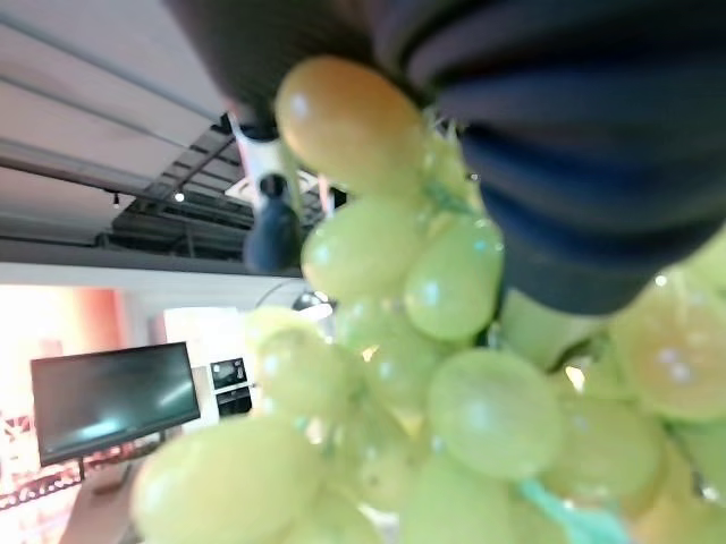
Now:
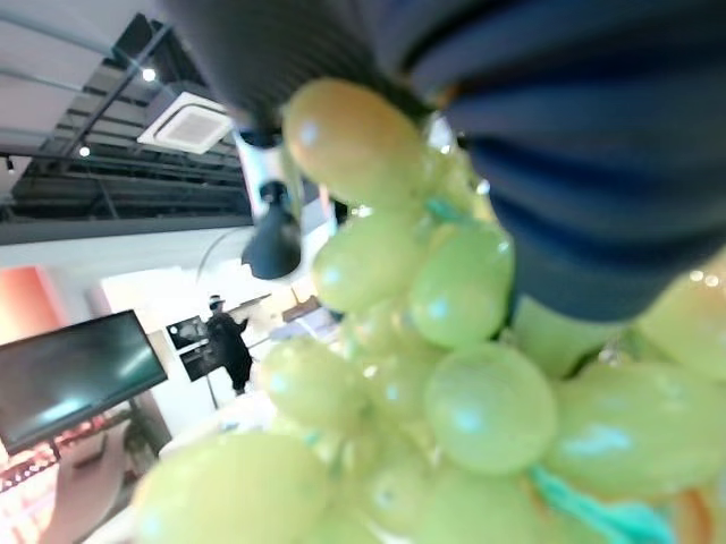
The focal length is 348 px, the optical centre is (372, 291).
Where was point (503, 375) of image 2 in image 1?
moved
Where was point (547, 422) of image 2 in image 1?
moved
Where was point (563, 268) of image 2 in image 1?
on the gripper
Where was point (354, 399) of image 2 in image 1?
moved
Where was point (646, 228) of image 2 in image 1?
on the gripper
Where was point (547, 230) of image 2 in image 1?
on the gripper
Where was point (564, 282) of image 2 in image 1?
on the gripper
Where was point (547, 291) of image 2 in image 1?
on the gripper
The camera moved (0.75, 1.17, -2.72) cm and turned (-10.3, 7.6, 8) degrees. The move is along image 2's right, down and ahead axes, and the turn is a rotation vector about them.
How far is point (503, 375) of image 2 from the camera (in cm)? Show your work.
In image 1: it moved, so can't triangulate
Depth by eye ≈ 7.4 cm
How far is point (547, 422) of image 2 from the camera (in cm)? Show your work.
In image 1: it moved, so can't triangulate
Depth by eye ≈ 7.3 cm
